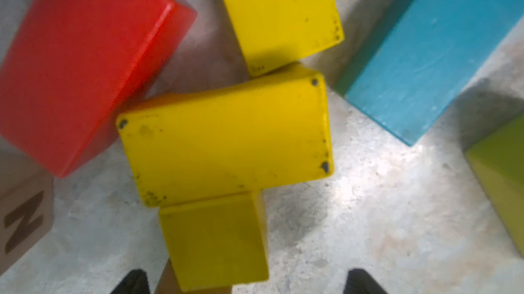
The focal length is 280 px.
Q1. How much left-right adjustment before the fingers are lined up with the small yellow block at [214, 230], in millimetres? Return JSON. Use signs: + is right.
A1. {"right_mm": -10}

